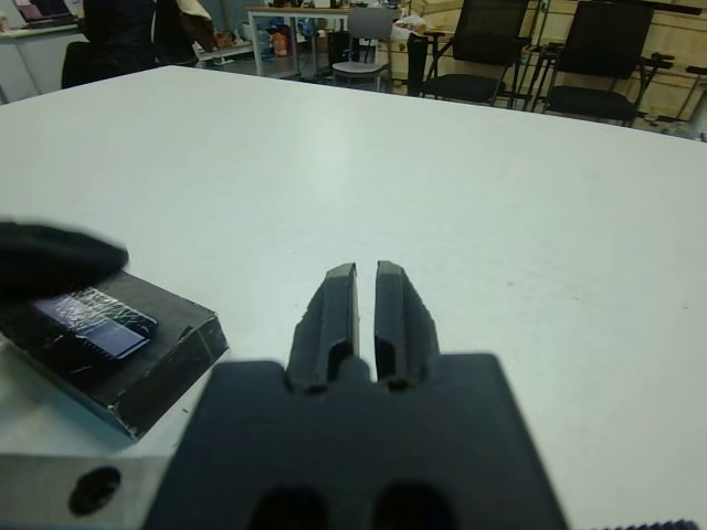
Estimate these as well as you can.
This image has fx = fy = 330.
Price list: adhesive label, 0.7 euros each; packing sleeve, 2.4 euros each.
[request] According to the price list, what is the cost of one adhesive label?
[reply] One adhesive label costs 0.7 euros.
[request] how about the spot seen at [112, 337], is it farther than 90 mm from the camera
[reply] yes
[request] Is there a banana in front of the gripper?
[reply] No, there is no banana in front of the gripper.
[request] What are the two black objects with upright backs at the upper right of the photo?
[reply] They are chairs.
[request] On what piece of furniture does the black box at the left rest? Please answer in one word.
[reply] Table
